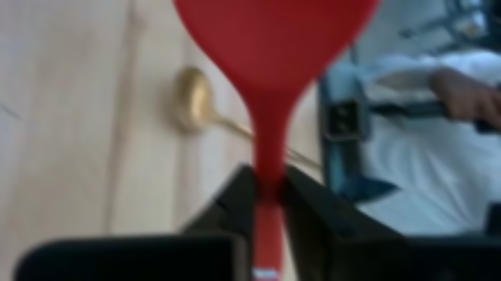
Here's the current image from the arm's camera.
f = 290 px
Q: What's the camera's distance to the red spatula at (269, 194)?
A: about 9.4 cm
